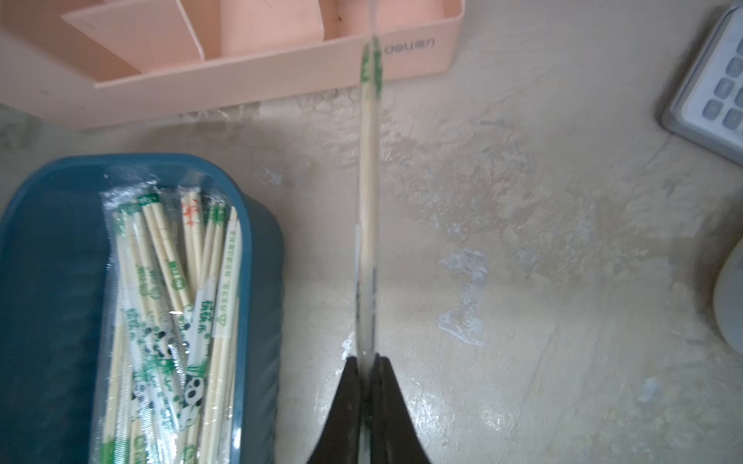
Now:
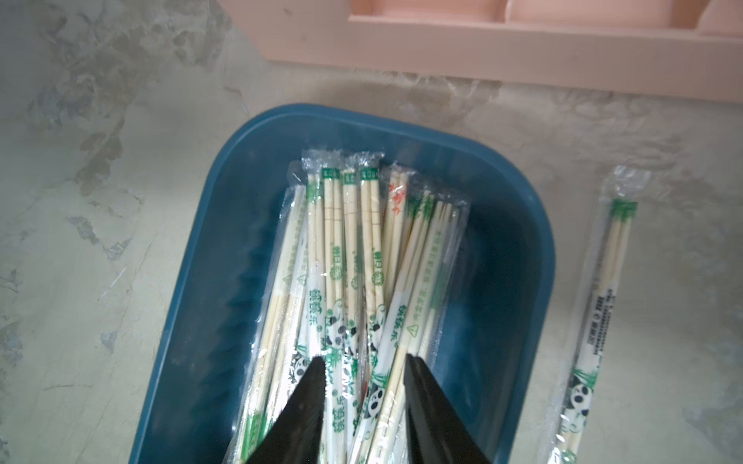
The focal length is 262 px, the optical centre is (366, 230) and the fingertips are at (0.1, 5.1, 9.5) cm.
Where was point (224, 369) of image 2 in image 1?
[81, 407]
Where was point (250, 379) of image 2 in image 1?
[101, 410]
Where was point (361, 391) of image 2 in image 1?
[180, 385]
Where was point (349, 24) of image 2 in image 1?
[98, 90]
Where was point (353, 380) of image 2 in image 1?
[170, 378]
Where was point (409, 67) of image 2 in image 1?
[182, 108]
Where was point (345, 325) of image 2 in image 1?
[154, 332]
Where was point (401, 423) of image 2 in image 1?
[226, 403]
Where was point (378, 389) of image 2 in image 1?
[193, 379]
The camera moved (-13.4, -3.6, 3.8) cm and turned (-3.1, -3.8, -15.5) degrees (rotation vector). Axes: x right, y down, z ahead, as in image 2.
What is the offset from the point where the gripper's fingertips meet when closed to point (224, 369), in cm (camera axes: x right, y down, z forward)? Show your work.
Match in image 1: (81, 407)
Lens distortion: small
Without the rotation = (81, 407) rotated by (3.1, 3.8, 15.5) degrees = (92, 305)
Shift in x = 92 - 224 = -132 px
Pixels from centre = 92 - 366 = -274 px
Depth = (focal length * move right - pixels from centre * move ahead) / shift = (262 * (-13.4) - (-274) * 3.8) / (-132) = (-3510.8 - (-1041.2)) / (-132) = -2469.6 / (-132) = 18.7 cm
Right of the camera: about -10.2 cm
Down from the camera: about 9.3 cm
From the fingertips = (right, down, depth) - fingertips = (-10.2, 9.3, 18.7) - (0.1, 5.1, 9.5) = (-10.3, 4.2, 9.2) cm
Would the fingertips close on that exact spot? no
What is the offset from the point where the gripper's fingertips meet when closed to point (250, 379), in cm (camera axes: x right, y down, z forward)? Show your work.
Match in image 1: (101, 410)
Lens distortion: small
Without the rotation = (101, 410) rotated by (3.1, 3.8, 15.5) degrees = (108, 312)
Shift in x = 108 - 250 = -142 px
Pixels from centre = 108 - 366 = -258 px
Depth = (focal length * move right - pixels from centre * move ahead) / shift = (262 * (-13.4) - (-258) * 3.8) / (-142) = (-3510.8 - (-980.4)) / (-142) = -2530.4 / (-142) = 17.8 cm
Right of the camera: about -7.9 cm
Down from the camera: about 9.5 cm
From the fingertips = (right, down, depth) - fingertips = (-7.9, 9.5, 17.8) - (0.1, 5.1, 9.5) = (-8.0, 4.4, 8.3) cm
Would the fingertips close on that exact spot? no
